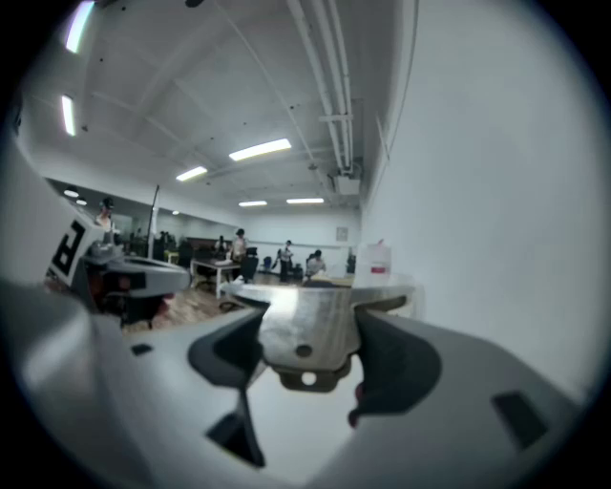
the clip at (310, 329) further from lens than the spot at pixel (312, 173)

No

Could you estimate how far the spot at pixel (238, 183) is from the camera? Measure in m.

From the lens, the spot at pixel (238, 183) is about 4.71 meters away.

Can you tell me whether the spot at pixel (257, 151) or the spot at pixel (332, 201) is closer to the camera?

Looking at the spot at pixel (257, 151) and the spot at pixel (332, 201), the camera sits closer to the spot at pixel (257, 151).

